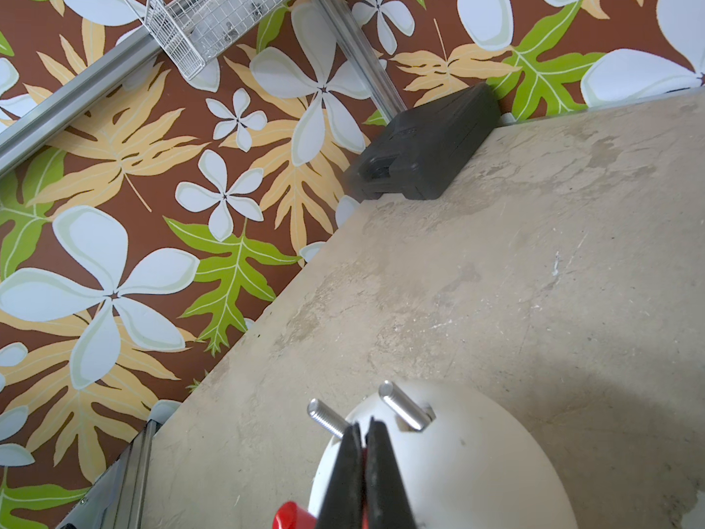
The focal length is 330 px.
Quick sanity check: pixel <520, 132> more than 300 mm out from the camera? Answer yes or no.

yes

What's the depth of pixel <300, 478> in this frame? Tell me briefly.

It's roughly 310 mm from the lens.

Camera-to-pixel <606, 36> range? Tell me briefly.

The camera is 356 mm from pixel <606, 36>.

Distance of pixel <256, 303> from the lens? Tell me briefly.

Roughly 662 mm from the viewpoint.

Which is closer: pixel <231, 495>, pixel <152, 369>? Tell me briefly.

pixel <231, 495>

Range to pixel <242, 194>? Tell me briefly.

About 610 mm from the camera.

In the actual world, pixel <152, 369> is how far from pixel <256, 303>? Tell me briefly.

I'd say 203 mm.

